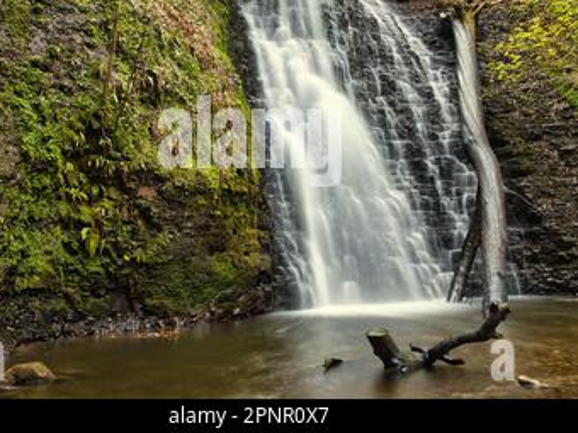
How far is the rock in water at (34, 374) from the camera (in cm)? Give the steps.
Endpoints: (5, 377), (53, 372)
Physical size ≈ 36.7 cm
Size in pixels = sqrt((53 - 5)^2 + (377 - 372)^2) = 48 px
Focal length ≈ 570 px
Depth = focal length * physical size / size in pixels = 570 * 36.7 / 48 = 435.8 cm
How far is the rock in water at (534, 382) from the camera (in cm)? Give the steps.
Endpoints: (516, 377), (549, 387)
Physical size ≈ 23.4 cm
Size in pixels = sqrt((549 - 516)^2 + (387 - 377)^2) = 34 px
Depth = focal length * physical size / size in pixels = 570 * 23.4 / 34 = 392.3 cm
